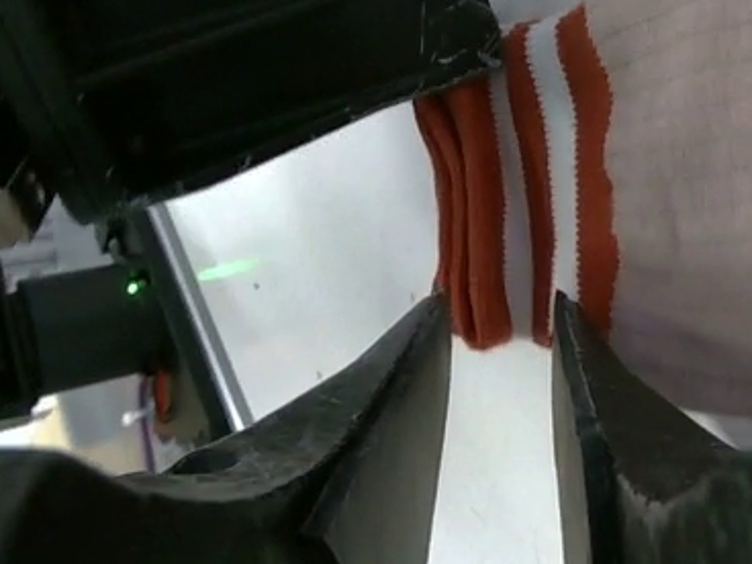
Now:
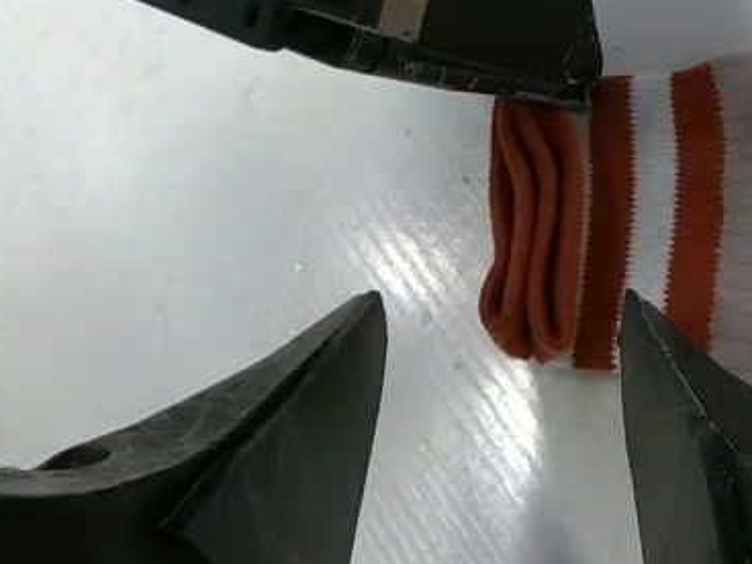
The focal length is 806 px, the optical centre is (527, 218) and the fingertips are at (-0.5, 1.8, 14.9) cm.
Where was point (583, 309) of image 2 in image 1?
[529, 286]
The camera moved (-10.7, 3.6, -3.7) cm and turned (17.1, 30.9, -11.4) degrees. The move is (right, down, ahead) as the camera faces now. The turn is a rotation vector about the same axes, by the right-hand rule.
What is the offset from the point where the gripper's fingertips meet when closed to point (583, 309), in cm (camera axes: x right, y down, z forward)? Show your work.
Match in image 1: (529, 286)
Lens distortion: small
Corrected for the turn = (529, 286) rotated by (-17.1, -30.9, 11.4) degrees = (-22, 530)
Shift in x = -22 − 583 = -605 px
Pixels from centre = -22 − 527 = -549 px
Depth = (focal length × move right − pixels from centre × move ahead) ÷ shift = (806 × (-10.7) − (-549) × (-3.7)) ÷ (-605) = (-8624.2 − 2031.3) ÷ (-605) = -10655.5 ÷ (-605) = 17.6 cm
Right of the camera = (x − centre x) × depth ÷ focal length = (583 − 527) × 17.6 ÷ 806 = 1.2 cm
Down from the camera = (y − centre y) × depth ÷ focal length = (309 − 218) × 17.6 ÷ 806 = 2.0 cm
Offset = (right, down, depth) − fingertips = (1.2, 2.0, 17.6) − (-0.5, 1.8, 14.9) = (1.7, 0.2, 2.7) cm
Between the fingers? no
